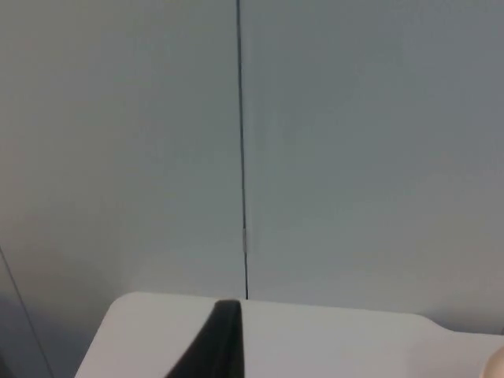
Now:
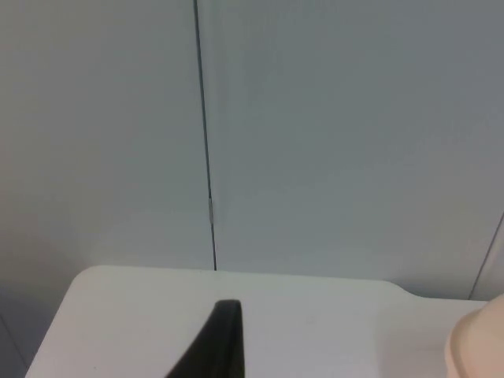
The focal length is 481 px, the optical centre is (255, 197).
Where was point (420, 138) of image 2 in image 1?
[451, 174]
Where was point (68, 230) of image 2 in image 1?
[108, 257]
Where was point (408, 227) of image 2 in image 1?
[439, 261]
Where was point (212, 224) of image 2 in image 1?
[245, 254]
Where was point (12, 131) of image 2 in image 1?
[62, 163]
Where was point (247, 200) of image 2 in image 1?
[280, 231]
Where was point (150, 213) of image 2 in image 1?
[186, 242]
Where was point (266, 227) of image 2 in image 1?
[298, 258]
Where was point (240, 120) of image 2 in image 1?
[275, 154]
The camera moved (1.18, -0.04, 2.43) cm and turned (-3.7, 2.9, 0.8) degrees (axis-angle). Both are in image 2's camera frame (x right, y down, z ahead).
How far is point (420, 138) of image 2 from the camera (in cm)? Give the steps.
Same point in image 1: (451, 174)
Lens distortion: small
Without the rotation = (451, 174) rotated by (3.7, -2.9, -0.8) degrees = (424, 141)
Shift in x = 424 - 420 = 4 px, too small to triangulate
Depth ≈ 58.6 cm
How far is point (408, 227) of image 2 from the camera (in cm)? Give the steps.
Same point in image 1: (439, 261)
Lens distortion: small
Without the rotation = (439, 261) rotated by (3.7, -2.9, -0.8) degrees = (411, 226)
Shift in x = 411 - 408 = 3 px, too small to triangulate
Depth ≈ 67.9 cm
